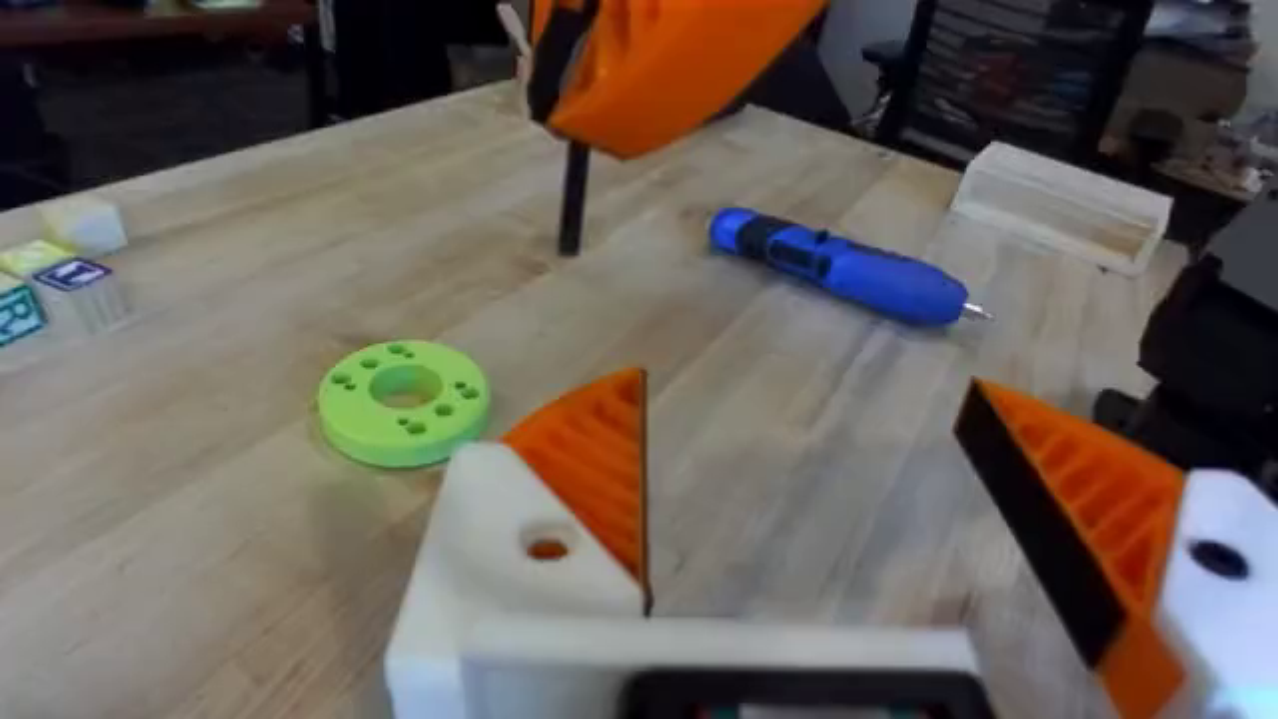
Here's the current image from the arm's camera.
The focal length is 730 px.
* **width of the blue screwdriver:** 0.046 m.
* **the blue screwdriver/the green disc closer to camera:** The green disc.
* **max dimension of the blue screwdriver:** 0.221 m.
